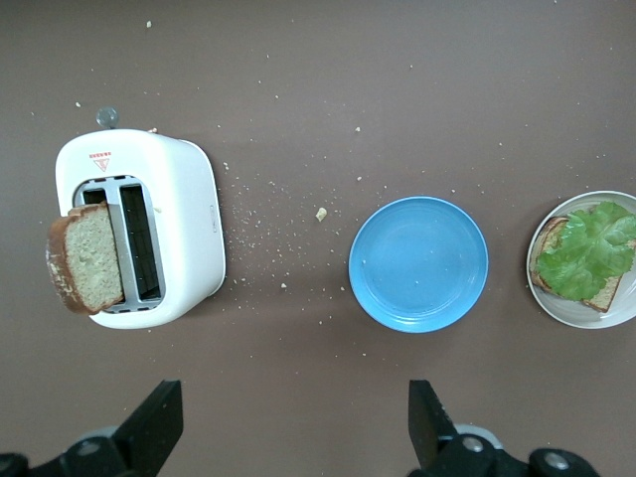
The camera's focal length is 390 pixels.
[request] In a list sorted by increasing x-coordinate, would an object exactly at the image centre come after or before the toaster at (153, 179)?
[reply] after
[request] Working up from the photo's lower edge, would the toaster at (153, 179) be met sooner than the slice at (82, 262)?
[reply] no
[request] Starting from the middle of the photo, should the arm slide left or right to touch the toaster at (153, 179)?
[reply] left
